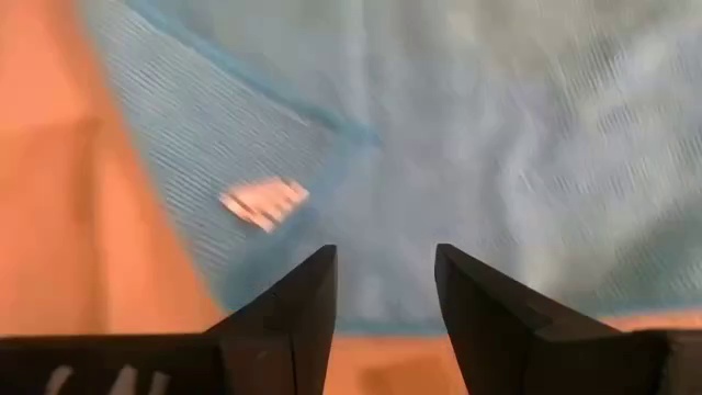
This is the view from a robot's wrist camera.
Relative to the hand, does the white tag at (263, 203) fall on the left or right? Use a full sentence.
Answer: Relative to the end effector, the white tag at (263, 203) falls on the left.
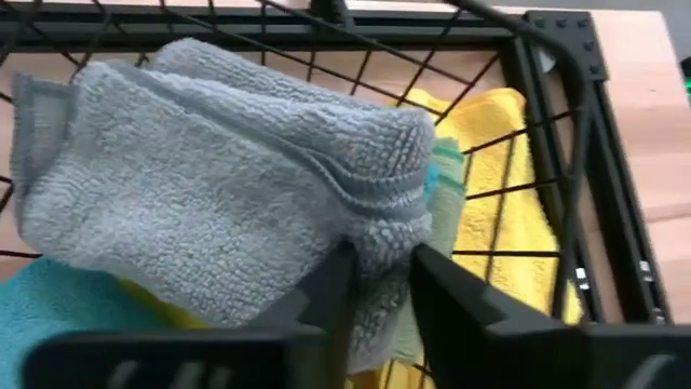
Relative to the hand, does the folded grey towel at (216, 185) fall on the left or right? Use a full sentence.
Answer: Relative to the end effector, the folded grey towel at (216, 185) falls on the left.
